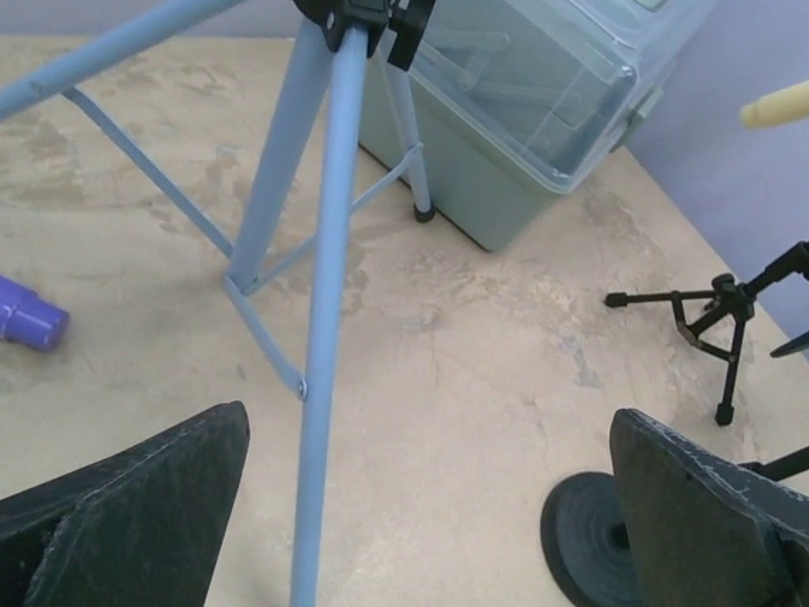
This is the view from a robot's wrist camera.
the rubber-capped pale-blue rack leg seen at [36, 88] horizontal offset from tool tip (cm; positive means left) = 20.2
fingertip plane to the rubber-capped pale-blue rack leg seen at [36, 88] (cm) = 20.4
